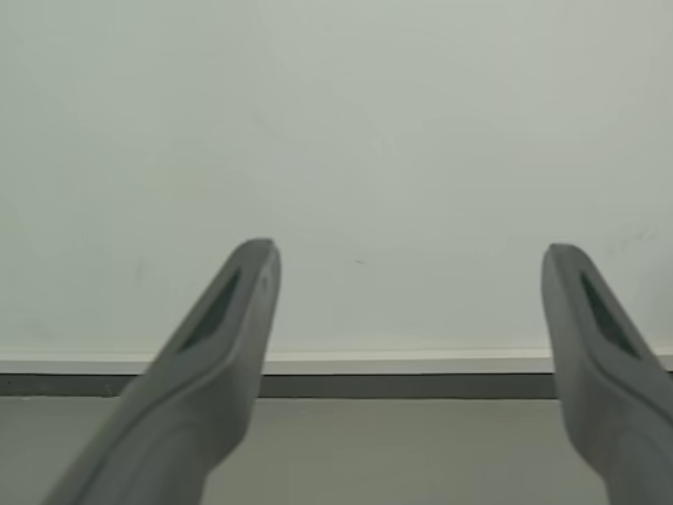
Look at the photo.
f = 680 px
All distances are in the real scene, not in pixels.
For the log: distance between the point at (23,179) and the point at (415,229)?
46.3 cm
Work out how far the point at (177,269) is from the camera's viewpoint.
83.0 cm
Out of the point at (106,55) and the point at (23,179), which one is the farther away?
the point at (23,179)
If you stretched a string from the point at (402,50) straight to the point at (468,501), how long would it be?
46.1 cm
